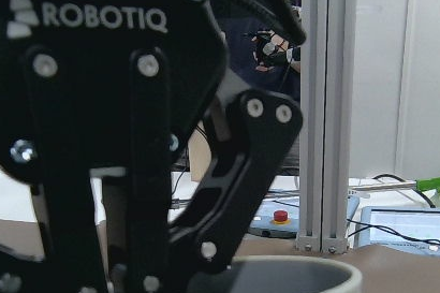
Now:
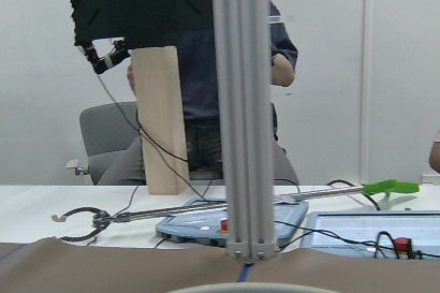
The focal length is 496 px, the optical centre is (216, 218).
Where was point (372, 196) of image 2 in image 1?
[425, 193]
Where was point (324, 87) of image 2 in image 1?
[362, 77]
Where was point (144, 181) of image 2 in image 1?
[188, 168]
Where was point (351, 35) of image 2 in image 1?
[393, 25]
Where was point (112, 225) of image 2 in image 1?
hidden
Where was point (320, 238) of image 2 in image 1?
[377, 234]
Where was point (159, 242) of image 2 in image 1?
hidden
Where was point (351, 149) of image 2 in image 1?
[386, 142]
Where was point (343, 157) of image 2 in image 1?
[378, 149]
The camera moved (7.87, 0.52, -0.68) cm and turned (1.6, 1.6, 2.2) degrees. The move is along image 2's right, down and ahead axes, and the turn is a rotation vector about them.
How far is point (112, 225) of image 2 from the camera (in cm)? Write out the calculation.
In image 1: hidden, so can't triangulate
Depth by eye ≈ 117.1 cm
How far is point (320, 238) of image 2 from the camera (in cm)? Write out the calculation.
In image 1: (377, 234)
Lens distortion: small
With the camera's turn undone = (377, 234) rotated by (-1.6, -1.6, -2.2) degrees = (363, 242)
Disparity in x = 363 - 320 = 43 px
Pixels from centre = 363 - 216 = 147 px
Depth = (focal length × move right - pixels from centre × move ahead) / disparity = (496 × 7.87 - 147 × (-0.68)) / 43 = (3903.52 - (-99.96)) / 43 = 4003.48 / 43 = 93.1 cm
